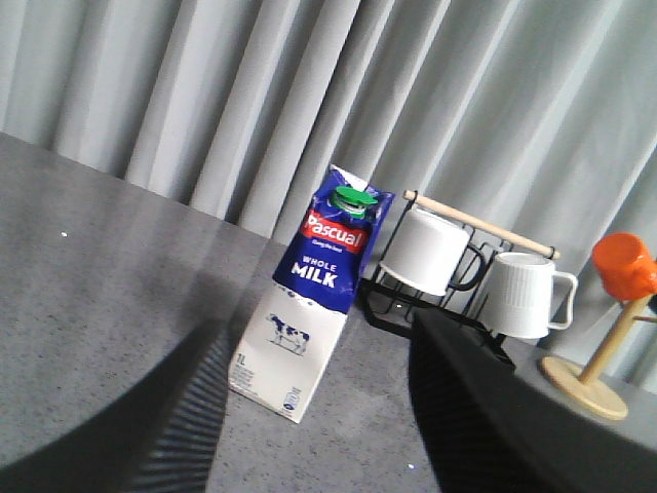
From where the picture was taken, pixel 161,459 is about 73 millimeters away.
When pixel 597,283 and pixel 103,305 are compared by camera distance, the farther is pixel 597,283.
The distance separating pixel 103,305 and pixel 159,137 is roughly 370 millimeters.
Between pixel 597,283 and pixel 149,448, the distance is 906 millimeters.
